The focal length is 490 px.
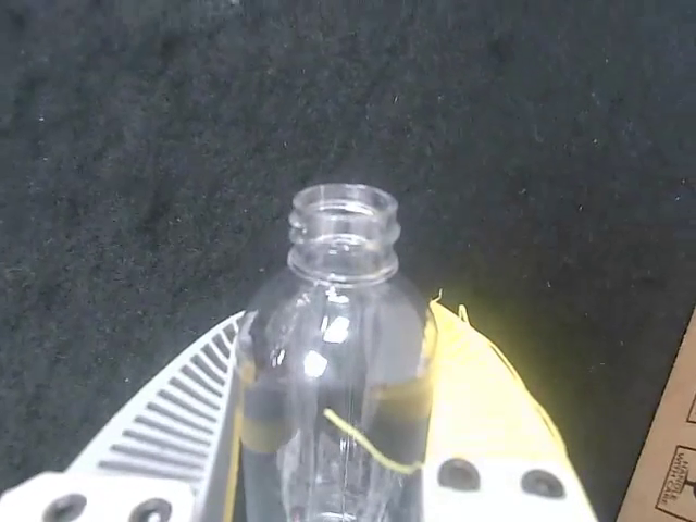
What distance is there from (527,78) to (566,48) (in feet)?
0.08

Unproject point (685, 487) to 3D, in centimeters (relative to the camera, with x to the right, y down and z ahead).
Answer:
(11.2, 7.5, 15.7)

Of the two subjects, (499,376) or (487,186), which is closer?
(499,376)

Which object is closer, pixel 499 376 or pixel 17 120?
pixel 499 376

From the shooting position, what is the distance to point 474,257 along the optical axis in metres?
0.19

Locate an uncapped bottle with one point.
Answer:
(345, 256)

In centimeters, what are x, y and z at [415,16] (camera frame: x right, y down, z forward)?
(3.3, -9.7, 20.3)

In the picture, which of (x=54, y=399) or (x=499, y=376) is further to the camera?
(x=54, y=399)

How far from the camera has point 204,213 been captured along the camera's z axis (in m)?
0.18

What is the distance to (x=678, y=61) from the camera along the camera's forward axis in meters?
0.21

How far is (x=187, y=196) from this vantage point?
0.18 m

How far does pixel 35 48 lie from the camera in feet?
0.59

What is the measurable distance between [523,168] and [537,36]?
0.06m

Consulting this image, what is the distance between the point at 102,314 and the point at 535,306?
0.15 meters

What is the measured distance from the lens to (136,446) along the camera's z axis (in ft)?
0.28

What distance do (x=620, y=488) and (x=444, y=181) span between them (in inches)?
4.99

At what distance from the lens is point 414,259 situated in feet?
0.60

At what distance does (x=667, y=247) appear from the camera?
19.5cm
